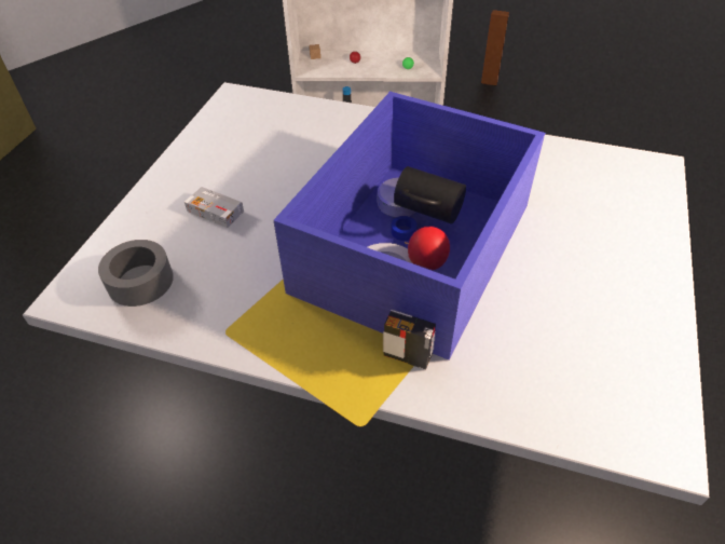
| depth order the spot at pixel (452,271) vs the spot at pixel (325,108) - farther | the spot at pixel (325,108) |
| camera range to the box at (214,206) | 1.149 meters |
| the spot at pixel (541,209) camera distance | 1.168 meters |
